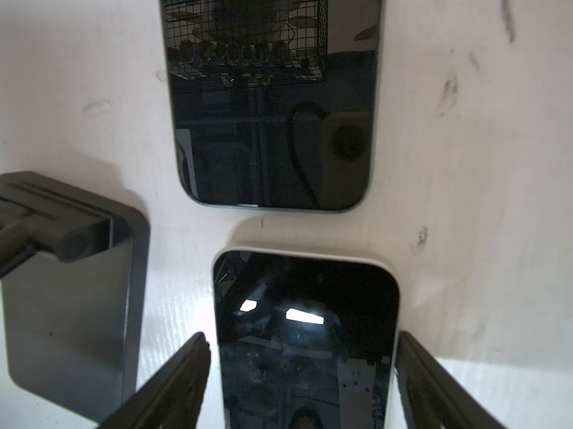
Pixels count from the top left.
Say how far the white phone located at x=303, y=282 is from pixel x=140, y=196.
~0.076 metres
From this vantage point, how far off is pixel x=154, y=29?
~0.087 metres
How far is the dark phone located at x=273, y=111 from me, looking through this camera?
~0.082 metres
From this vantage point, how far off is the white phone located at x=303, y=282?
~0.090 metres
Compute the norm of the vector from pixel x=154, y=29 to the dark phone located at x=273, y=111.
~0.051 metres
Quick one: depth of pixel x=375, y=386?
~0.094 metres
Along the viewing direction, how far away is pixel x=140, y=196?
~0.105 metres
